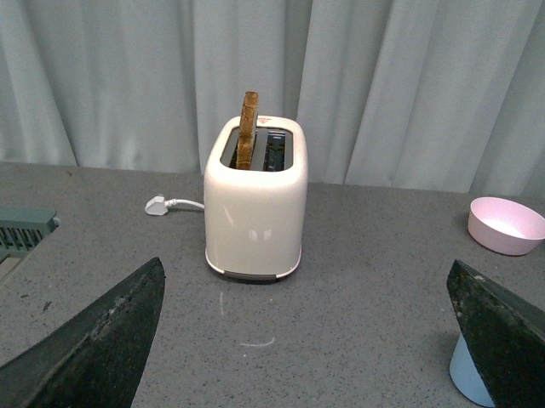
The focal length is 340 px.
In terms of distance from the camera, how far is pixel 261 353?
14.88 inches

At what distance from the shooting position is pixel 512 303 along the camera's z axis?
3.06 inches

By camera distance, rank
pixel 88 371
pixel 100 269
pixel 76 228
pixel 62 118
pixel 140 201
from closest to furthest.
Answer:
pixel 88 371 < pixel 100 269 < pixel 76 228 < pixel 140 201 < pixel 62 118

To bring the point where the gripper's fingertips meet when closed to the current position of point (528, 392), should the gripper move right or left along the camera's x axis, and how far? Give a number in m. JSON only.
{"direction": "right", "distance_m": 0.044}

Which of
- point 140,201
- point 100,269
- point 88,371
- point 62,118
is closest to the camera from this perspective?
point 88,371

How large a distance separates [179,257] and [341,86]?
0.405 meters

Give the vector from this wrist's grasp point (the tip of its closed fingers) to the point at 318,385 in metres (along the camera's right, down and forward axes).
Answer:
(0.037, 0.166, 0.251)

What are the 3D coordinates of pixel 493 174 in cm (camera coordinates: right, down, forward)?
(45.8, -7.1, 69.8)

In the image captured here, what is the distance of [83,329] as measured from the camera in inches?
2.71

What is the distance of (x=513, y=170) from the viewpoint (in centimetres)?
67.9

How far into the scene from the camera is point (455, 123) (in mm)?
624

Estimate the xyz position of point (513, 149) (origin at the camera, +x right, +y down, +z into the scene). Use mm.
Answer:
(472, -118, 659)

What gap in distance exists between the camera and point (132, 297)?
0.079 m

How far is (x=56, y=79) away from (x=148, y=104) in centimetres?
17.8

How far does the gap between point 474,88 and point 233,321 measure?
560 millimetres

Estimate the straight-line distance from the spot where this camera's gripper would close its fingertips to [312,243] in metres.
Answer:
0.446

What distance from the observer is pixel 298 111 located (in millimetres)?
618

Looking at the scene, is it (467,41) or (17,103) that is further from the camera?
(17,103)

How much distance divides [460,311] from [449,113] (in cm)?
62.1

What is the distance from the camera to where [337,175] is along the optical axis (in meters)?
0.704

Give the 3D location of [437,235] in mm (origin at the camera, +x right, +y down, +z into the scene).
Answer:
(285, 45, 584)

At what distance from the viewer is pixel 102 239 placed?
0.525m

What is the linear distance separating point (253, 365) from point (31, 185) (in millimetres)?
571

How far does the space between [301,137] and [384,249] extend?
0.736ft

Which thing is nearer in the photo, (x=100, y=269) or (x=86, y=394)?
(x=86, y=394)

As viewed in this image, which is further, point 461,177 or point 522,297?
point 461,177

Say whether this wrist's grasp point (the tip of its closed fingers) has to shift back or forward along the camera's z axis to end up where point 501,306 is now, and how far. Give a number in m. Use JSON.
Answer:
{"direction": "back", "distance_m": 0.024}
